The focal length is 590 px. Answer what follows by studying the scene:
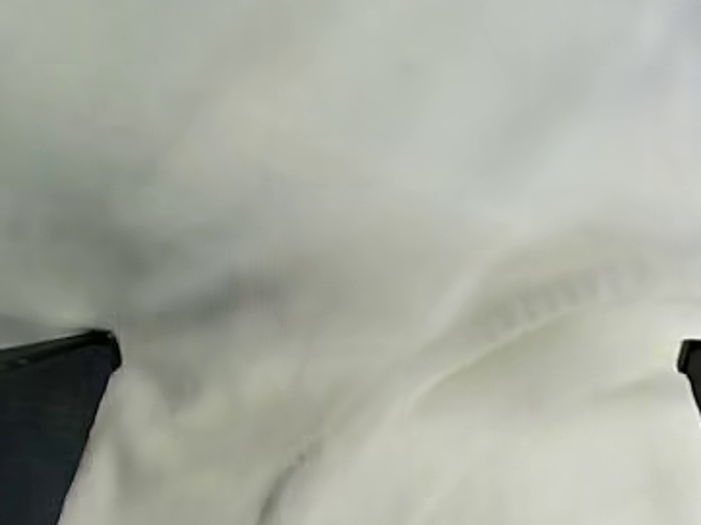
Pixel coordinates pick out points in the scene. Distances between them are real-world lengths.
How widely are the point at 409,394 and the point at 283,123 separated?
0.053m

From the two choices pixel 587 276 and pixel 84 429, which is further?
pixel 587 276

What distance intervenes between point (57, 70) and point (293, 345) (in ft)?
0.179

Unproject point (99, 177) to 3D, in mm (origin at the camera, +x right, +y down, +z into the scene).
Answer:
(-38, -13, 95)

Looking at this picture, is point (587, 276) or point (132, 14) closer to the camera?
point (132, 14)

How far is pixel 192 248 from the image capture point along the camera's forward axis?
9.9 centimetres

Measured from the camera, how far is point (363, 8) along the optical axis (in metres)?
0.105

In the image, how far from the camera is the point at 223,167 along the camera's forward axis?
98 millimetres

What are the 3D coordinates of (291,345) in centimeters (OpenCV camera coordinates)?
(-1.0, 1.5, 10.4)

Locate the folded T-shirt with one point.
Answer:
[405,202]

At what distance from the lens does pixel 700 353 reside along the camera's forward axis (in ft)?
0.290

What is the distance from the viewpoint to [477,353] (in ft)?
0.378

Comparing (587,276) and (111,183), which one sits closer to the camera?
(111,183)

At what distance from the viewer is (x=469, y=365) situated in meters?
0.115

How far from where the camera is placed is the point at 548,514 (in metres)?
0.120

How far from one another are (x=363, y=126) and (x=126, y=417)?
0.063 m

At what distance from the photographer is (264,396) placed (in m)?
0.104

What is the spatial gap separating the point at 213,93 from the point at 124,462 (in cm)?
6.1
